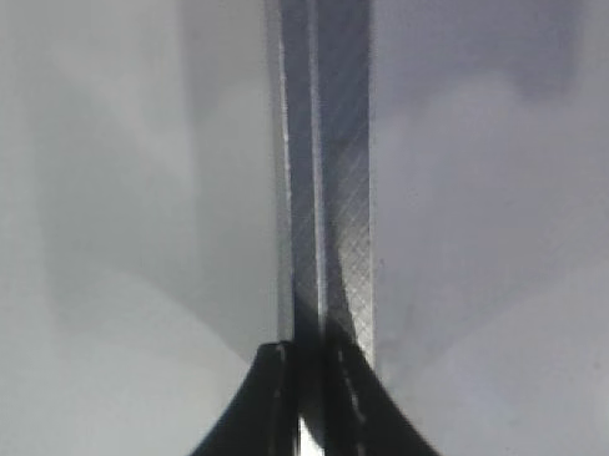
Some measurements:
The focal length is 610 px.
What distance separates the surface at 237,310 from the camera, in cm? 10.9
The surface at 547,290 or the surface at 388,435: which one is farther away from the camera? surface at 547,290
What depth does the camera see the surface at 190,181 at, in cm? 10.1
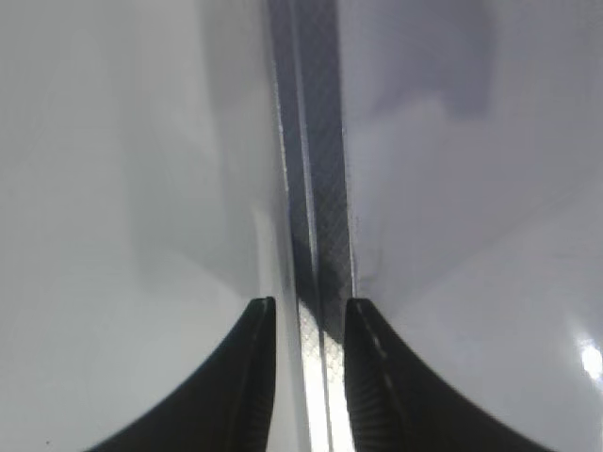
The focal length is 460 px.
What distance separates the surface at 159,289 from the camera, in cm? 11.4
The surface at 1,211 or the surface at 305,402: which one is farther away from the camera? surface at 305,402
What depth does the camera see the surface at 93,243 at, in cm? 10.9
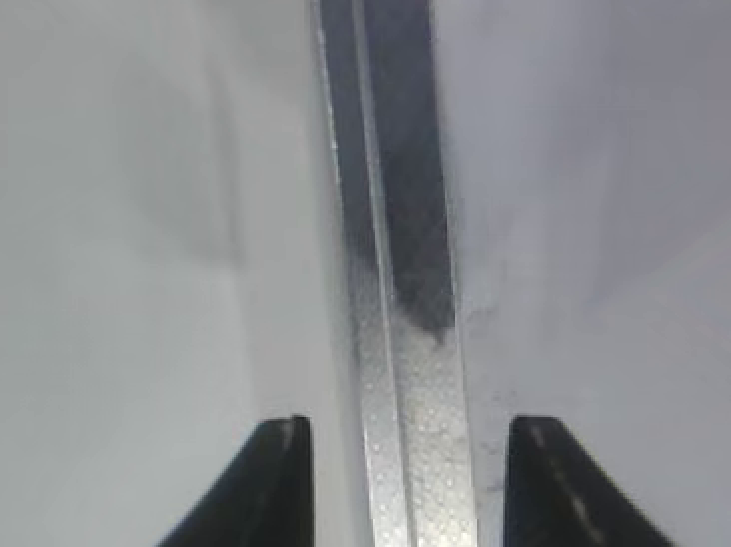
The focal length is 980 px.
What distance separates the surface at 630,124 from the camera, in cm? 13.9
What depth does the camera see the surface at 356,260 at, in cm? 14.0
